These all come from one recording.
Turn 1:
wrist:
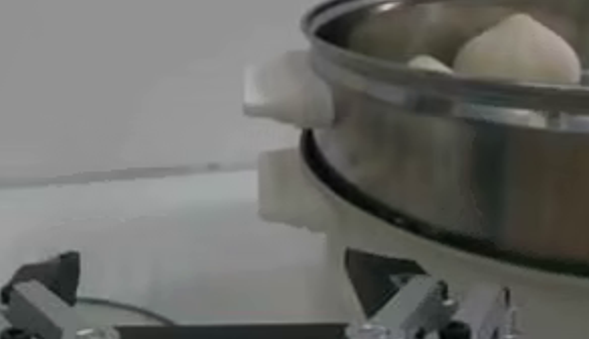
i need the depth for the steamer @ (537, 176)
About 260 mm

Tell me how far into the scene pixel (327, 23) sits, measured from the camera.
About 401 mm

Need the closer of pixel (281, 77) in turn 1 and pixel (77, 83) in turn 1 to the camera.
Pixel (281, 77) in turn 1

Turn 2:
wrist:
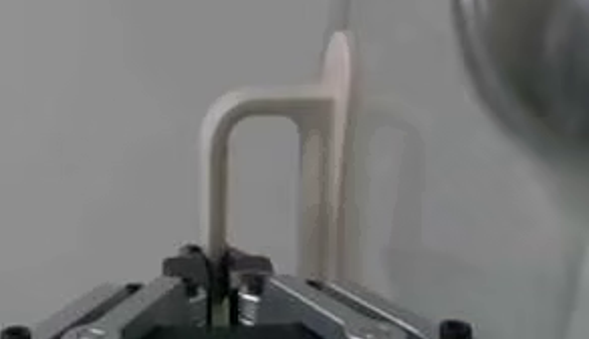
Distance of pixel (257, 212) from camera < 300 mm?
No

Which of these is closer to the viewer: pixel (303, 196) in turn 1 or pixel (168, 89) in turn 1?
Pixel (303, 196) in turn 1

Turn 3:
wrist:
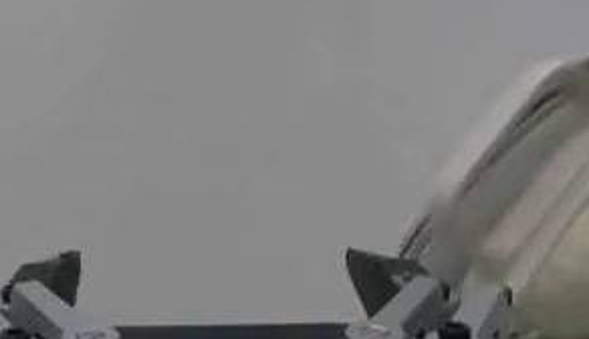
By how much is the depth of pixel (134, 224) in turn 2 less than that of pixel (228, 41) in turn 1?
90 mm

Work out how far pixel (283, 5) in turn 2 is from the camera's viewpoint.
About 556 mm

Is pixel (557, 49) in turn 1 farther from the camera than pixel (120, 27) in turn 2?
No

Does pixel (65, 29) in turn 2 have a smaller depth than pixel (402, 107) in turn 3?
Yes

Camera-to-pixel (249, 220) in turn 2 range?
About 606 mm

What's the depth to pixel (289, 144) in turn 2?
About 590 mm

